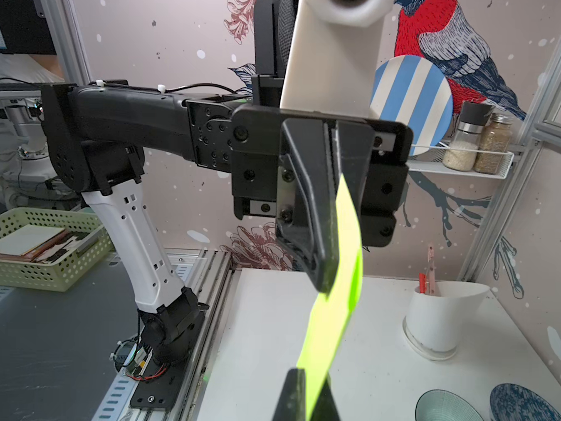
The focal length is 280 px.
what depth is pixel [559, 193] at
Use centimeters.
It's roughly 56.9 centimeters from the lens.
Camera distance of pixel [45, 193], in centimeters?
The depth is 120.4 centimeters.
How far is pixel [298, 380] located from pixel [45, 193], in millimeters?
Just about 1463 millimeters.
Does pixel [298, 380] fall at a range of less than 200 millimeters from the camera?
Yep
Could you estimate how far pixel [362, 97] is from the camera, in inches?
Maybe 6.1 inches.
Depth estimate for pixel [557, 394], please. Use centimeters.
Estimated at 49.1 centimeters.
